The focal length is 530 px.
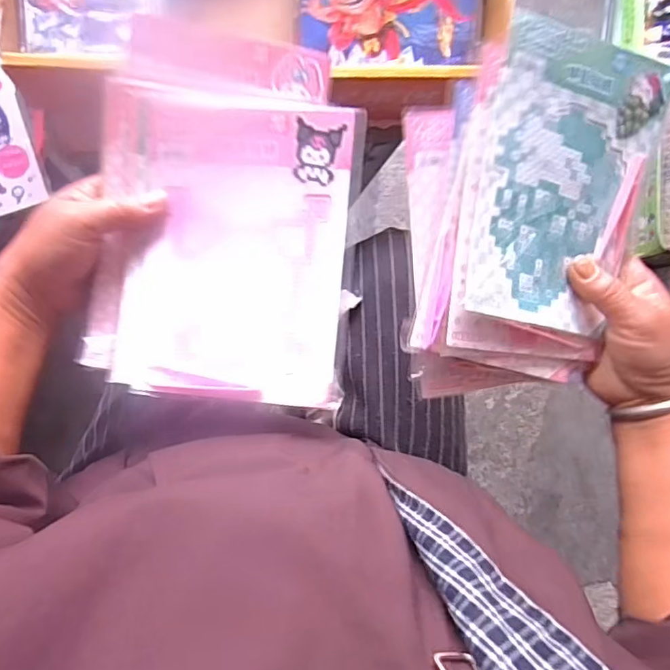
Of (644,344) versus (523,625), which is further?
(644,344)

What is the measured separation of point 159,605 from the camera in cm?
15.7

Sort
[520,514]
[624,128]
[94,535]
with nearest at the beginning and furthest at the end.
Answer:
[94,535] < [624,128] < [520,514]

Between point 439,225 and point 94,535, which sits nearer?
point 94,535

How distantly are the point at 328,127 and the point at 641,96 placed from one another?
21.0 cm

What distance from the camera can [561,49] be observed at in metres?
0.356

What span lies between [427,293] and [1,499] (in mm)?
277

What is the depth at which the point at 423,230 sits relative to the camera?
0.349 metres

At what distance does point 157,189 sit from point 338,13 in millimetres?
219

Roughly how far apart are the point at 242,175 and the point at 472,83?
0.148 meters

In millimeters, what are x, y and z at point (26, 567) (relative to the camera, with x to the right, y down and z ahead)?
(-99, 74, 151)

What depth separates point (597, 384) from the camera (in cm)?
39.8

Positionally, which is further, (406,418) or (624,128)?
(406,418)

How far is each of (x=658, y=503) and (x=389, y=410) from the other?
7.55 inches

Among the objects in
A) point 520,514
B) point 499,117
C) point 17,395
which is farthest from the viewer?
point 520,514

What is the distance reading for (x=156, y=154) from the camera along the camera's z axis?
1.085ft

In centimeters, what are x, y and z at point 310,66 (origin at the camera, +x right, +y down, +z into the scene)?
(-1.9, -17.0, 35.1)

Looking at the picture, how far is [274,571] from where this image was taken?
0.572 ft

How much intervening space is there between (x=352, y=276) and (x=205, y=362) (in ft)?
0.618

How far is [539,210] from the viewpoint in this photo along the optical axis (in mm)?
364

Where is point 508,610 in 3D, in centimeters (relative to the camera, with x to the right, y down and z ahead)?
(5.7, 9.3, 17.8)

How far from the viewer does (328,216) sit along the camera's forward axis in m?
0.334

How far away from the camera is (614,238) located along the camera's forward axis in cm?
39.0
